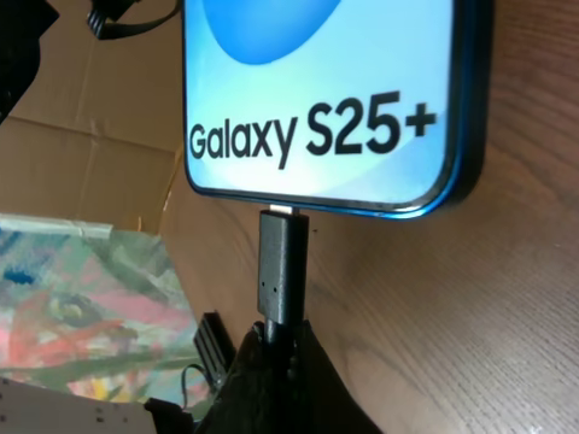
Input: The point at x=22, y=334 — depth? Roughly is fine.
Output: 939 mm
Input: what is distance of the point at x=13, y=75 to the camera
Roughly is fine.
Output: 169 mm
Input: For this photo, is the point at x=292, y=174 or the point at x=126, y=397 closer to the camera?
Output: the point at x=292, y=174
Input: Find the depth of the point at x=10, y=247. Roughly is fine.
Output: 821 mm
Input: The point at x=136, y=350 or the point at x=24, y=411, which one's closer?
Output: the point at x=24, y=411
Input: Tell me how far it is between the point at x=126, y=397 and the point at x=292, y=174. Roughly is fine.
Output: 1353 mm
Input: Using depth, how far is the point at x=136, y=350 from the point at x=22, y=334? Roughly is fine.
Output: 306 mm
